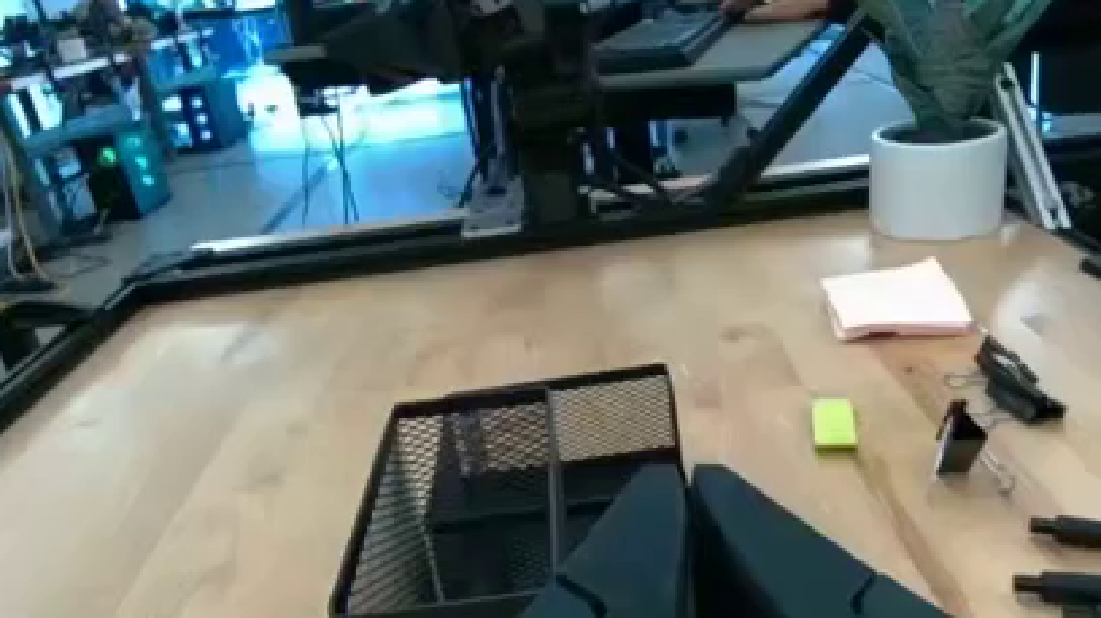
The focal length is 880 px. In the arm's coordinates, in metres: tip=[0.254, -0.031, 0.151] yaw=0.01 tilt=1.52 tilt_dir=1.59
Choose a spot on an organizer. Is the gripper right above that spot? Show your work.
Organizer: at (508, 508)
Spot straight below the gripper: below the picture
Gap right in the picture ~ -0.051 m
Gap up in the picture ~ 0.156 m
Picture right, in the arm's axes = (cos(yaw), sin(yaw)) = (cos(0.01), sin(0.01)) = (1.000, 0.010)
Picture up, in the arm's axes = (-sin(yaw), cos(yaw)) = (-0.010, 1.000)
Move = gap right * picture right + gap up * picture up = -0.051 * (1.000, 0.010) + 0.156 * (-0.010, 1.000) = (-0.053, 0.155) m
Target = tip + move = (0.254, -0.031) + (-0.053, 0.155) = (0.201, 0.124) m
Distance to move = sqrt((-0.053)**2 + 0.155**2) = 0.164 m
Lined up (within 0.02 m)? 0.164 >= 0.02, so no
